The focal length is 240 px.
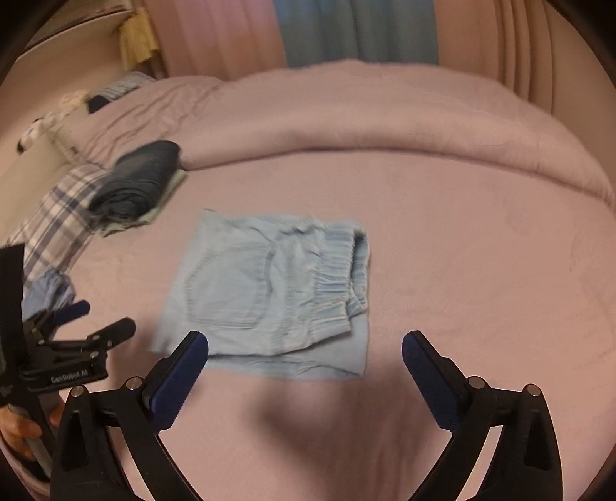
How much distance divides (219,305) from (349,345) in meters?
0.140

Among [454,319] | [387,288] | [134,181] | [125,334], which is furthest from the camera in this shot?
[134,181]

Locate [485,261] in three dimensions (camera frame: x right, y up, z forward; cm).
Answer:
(20.9, -0.1, 22.4)

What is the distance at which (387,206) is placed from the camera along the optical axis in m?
0.312

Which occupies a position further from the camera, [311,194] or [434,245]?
[311,194]

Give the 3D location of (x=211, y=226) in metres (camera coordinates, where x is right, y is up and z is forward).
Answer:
(-0.136, 0.048, 0.319)

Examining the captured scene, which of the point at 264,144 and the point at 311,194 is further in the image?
the point at 264,144

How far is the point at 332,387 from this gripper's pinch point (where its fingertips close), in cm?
8.8

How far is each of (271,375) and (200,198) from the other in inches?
14.75

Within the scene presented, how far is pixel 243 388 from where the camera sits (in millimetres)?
190

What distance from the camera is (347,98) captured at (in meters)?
0.437

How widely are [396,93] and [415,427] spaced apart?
61.9cm

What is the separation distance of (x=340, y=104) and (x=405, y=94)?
177 millimetres

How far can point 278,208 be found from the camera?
35.5 centimetres

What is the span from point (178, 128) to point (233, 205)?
59.3 cm

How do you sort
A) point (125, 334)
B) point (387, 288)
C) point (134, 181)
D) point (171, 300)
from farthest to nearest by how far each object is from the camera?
1. point (134, 181)
2. point (171, 300)
3. point (387, 288)
4. point (125, 334)

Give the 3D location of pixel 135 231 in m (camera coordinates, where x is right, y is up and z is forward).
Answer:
(-0.375, 0.063, 0.422)

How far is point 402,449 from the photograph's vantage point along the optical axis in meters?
0.132

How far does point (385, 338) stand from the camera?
19.9cm

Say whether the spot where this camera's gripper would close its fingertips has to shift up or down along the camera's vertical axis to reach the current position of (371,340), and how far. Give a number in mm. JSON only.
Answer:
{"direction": "down", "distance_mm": 35}

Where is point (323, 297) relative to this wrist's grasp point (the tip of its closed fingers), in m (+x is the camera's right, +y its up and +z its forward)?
(0.014, 0.002, 0.094)

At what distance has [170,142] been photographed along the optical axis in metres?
0.474

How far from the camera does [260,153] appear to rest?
0.482 meters

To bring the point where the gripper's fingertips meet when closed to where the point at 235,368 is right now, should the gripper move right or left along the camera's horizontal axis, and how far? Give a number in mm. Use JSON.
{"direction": "left", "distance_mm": 69}

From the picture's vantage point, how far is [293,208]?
1.136 feet

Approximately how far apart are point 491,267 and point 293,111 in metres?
0.451

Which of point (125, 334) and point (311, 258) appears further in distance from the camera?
point (311, 258)
